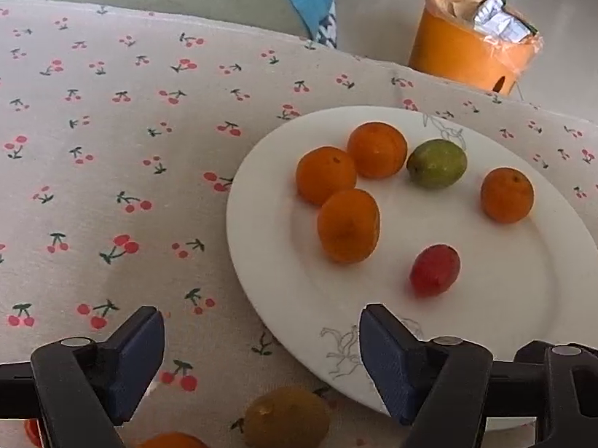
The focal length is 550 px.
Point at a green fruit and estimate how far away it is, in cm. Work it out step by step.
Location: (435, 164)
Edge pixels: (418, 145), (455, 182)
Apparent size = √((455 − 418)² + (182 − 145)²) = 52 px
Physical size ≈ 2.9 cm
Distance = focal length × physical size ÷ apparent size = 550 × 2.9 ÷ 52 = 30.7 cm
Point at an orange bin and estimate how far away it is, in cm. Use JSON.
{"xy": [447, 45], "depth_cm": 75.8}
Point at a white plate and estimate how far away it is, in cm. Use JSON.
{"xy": [532, 279], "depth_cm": 25.9}
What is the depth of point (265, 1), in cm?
36.8
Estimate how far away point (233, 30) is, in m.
0.380
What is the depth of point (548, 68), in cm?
129.1
